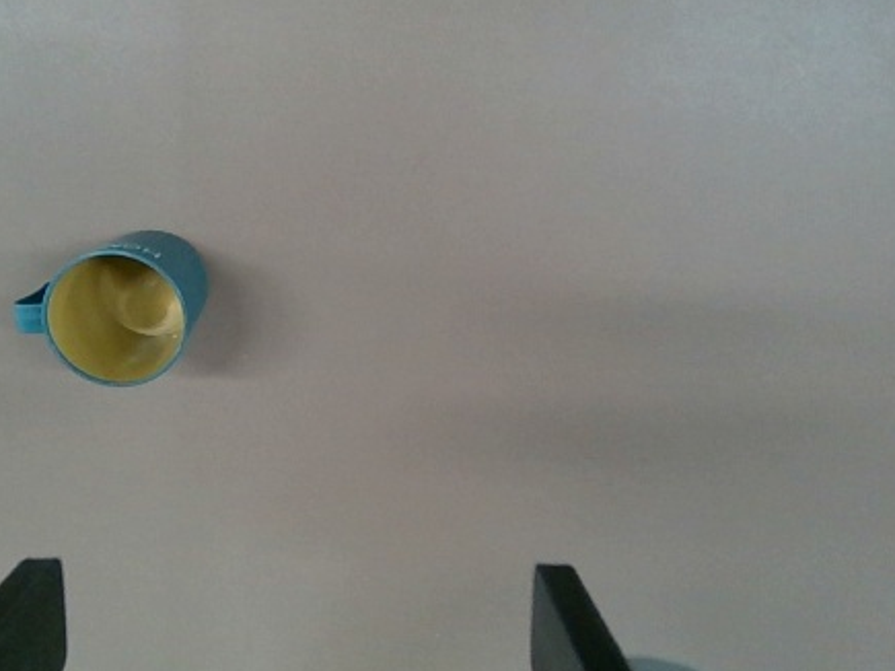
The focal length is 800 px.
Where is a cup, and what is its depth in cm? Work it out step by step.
Position in the image: (118, 309)
Opposite edges: (63, 357), (199, 254)
Apparent size = sqrt((199 - 63)**2 + (357 - 254)**2) = 171 px
Actual size ~ 11.1 cm
Distance = focal length * actual size / apparent size = 800 * 11.1 / 171 = 51.9 cm
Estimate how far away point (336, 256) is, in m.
0.540
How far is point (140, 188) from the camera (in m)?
0.527
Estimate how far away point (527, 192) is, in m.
0.533
